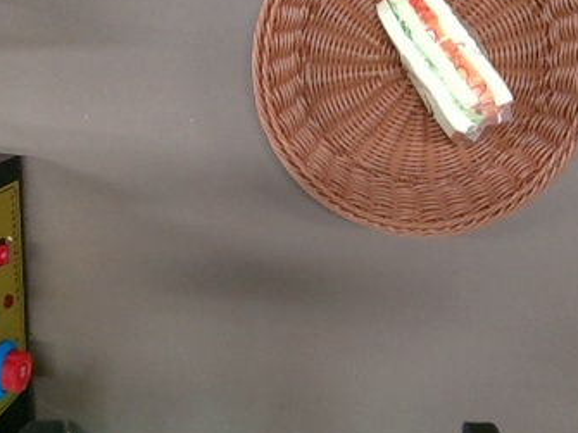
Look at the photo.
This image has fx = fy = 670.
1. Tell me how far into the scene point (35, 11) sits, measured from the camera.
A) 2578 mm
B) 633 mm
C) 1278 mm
B
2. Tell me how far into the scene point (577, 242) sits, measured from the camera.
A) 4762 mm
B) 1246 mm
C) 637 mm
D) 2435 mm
C
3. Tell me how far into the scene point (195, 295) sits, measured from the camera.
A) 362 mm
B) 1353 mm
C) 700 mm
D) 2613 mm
C
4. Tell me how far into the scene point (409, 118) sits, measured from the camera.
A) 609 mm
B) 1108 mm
A
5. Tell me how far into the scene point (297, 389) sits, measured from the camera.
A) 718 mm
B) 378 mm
A
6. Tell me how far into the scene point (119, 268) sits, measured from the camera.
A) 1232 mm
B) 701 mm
B
